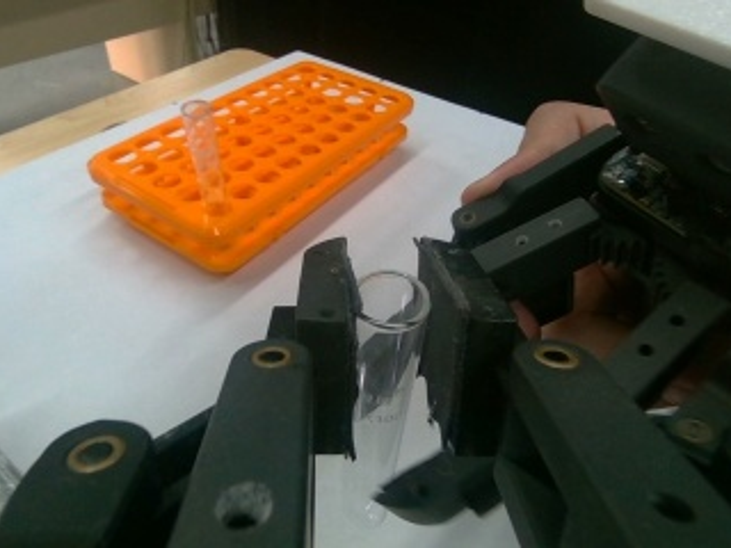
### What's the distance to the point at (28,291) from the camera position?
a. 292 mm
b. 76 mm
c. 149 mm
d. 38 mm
a. 292 mm

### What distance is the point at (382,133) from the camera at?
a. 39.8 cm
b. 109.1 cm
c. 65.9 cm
a. 39.8 cm

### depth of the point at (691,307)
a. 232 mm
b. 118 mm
b. 118 mm

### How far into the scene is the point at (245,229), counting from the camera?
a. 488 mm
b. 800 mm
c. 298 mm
c. 298 mm

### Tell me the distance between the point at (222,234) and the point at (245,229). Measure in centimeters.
1.7 cm.

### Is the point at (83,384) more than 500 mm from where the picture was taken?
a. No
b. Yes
a. No

